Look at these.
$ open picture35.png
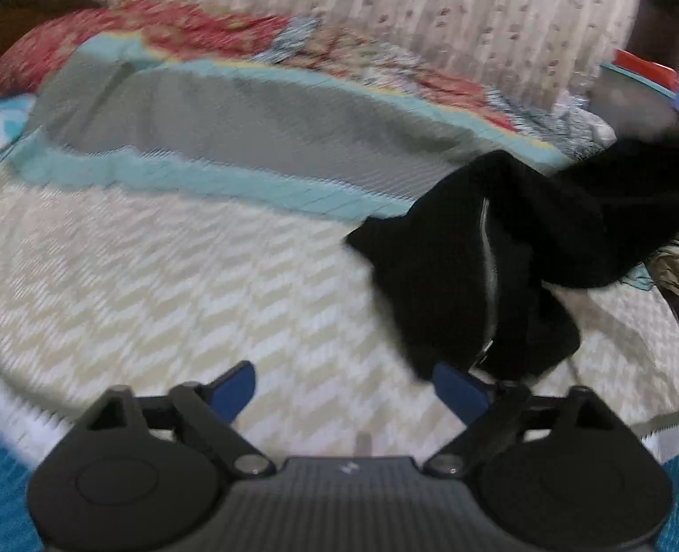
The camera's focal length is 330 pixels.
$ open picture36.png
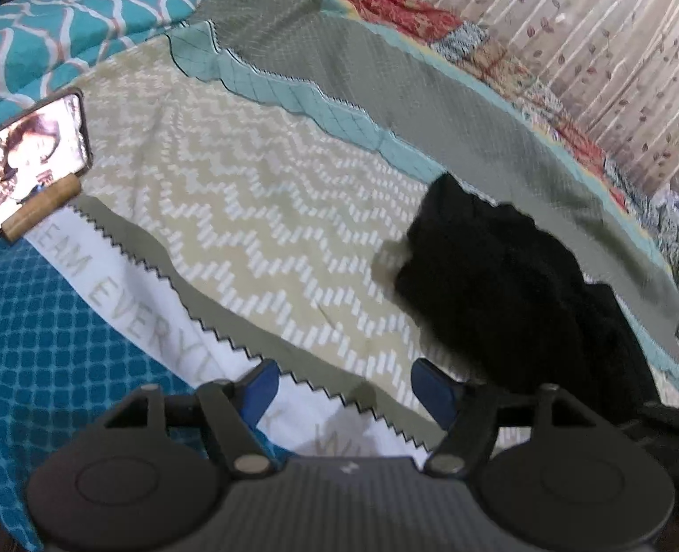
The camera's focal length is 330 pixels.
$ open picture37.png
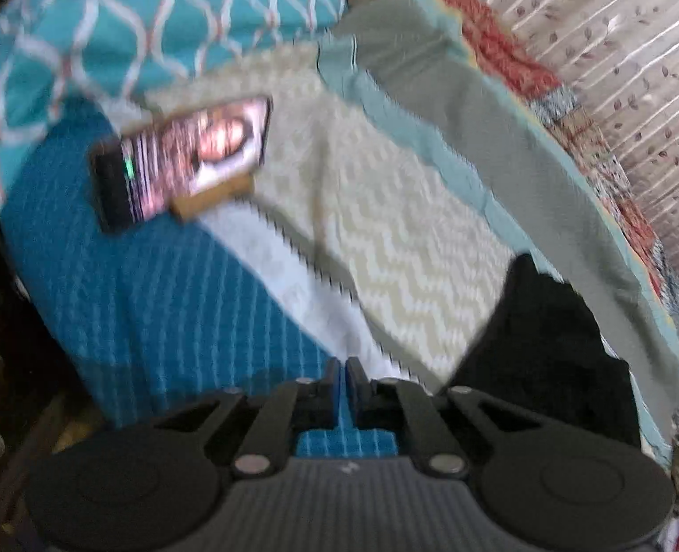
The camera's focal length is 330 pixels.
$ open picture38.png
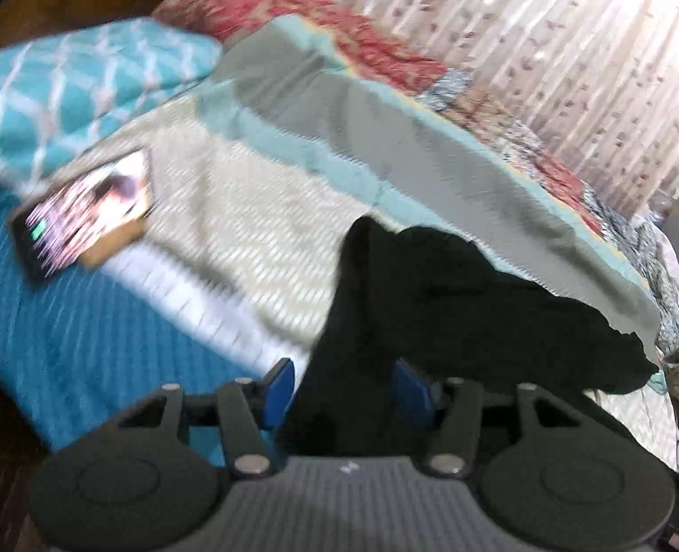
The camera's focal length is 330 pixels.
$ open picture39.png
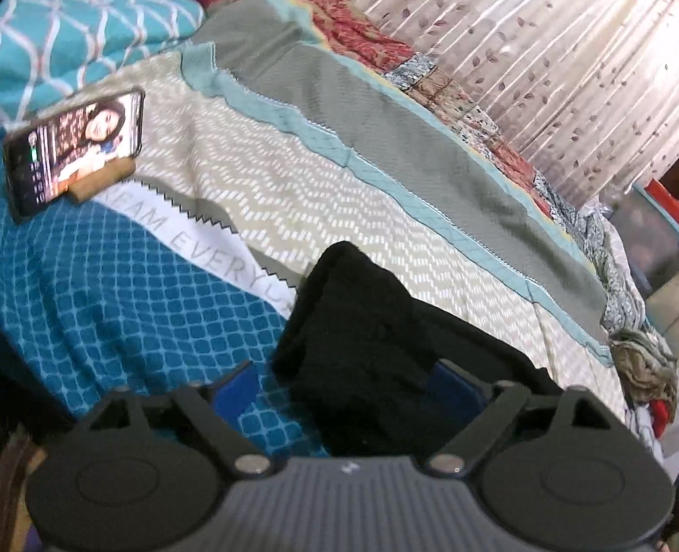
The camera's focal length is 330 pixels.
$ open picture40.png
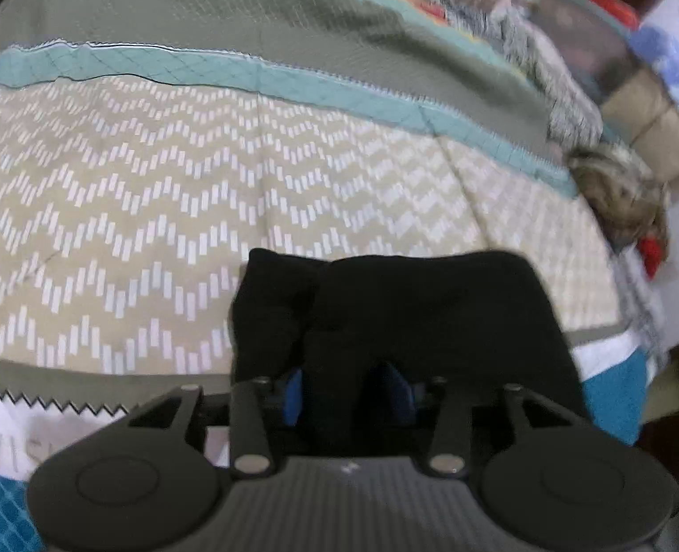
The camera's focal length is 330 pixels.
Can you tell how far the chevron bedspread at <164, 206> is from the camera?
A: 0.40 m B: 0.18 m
B: 0.18 m
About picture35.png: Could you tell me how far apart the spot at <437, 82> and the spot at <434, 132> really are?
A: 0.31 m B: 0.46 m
B: 0.46 m
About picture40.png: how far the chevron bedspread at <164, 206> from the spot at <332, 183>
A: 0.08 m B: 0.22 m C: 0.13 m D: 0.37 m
C: 0.13 m
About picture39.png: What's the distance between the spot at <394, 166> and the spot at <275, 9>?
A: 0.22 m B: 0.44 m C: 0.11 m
B: 0.44 m
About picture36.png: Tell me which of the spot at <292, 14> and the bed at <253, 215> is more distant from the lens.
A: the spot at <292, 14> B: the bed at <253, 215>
A: the spot at <292, 14>
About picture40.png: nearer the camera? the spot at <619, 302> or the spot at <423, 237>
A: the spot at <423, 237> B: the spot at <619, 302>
A: the spot at <423, 237>
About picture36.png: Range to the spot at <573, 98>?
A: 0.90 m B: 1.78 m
A: 0.90 m
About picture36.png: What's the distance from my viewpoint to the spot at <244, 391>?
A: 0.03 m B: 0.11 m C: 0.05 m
B: 0.11 m
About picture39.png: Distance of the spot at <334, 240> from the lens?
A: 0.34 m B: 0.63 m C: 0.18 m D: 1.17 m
A: 0.34 m
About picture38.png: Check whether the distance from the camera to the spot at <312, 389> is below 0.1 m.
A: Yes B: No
B: No
